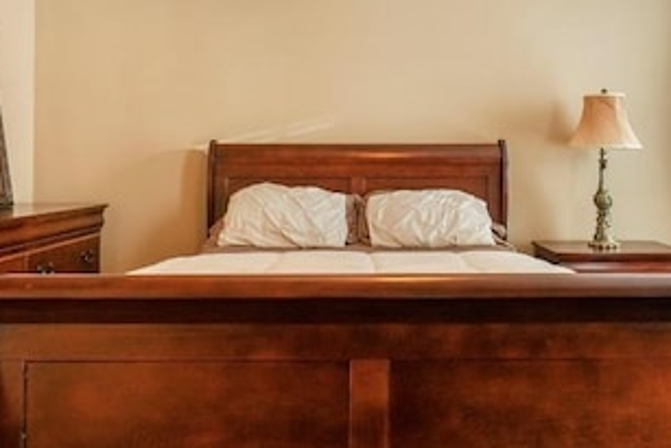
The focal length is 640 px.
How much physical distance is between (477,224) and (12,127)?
2628 millimetres

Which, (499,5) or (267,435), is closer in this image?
(267,435)

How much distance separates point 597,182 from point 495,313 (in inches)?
103

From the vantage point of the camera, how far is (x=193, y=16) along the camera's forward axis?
12.5ft

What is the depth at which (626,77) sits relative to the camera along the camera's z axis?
3.69m

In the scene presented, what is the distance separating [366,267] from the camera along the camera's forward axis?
8.79ft

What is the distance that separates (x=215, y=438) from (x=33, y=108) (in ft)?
10.1

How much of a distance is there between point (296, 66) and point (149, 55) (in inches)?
34.1

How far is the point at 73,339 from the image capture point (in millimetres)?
1495

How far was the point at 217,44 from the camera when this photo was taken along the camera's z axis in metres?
3.82

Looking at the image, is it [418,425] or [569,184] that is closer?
[418,425]

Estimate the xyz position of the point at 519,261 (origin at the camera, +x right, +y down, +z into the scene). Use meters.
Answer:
(0.83, 0.16, 2.84)

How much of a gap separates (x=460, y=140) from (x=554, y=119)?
1.91ft

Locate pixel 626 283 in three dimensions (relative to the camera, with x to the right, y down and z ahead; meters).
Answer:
(0.63, 0.13, 1.36)

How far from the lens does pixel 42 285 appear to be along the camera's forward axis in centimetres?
143

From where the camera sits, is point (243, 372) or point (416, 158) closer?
point (243, 372)

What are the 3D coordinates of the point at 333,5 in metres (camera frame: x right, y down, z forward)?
(0.00, -1.30, 3.75)

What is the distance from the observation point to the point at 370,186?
3.67m

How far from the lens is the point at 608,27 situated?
368cm

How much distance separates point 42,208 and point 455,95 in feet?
7.59

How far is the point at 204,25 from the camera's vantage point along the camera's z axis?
3.81 m
